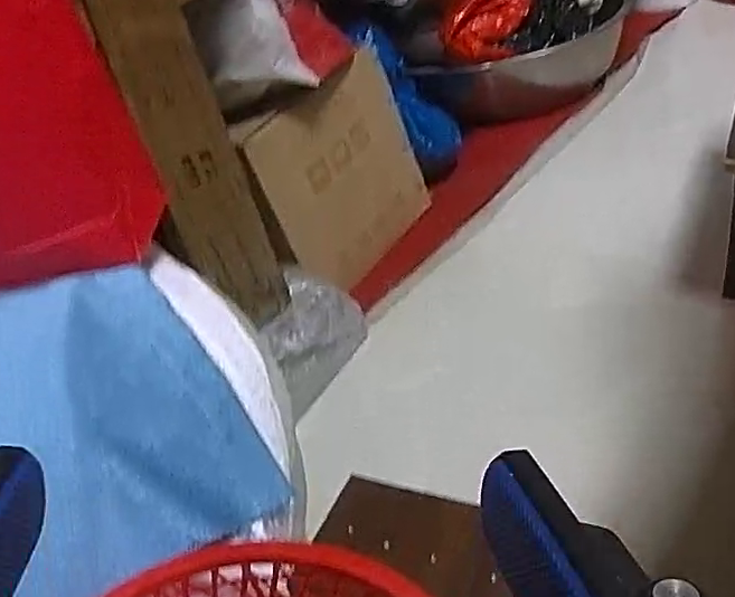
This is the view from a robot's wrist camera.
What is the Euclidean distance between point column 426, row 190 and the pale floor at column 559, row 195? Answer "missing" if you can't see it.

231 mm.

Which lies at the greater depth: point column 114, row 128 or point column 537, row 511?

Point column 114, row 128.

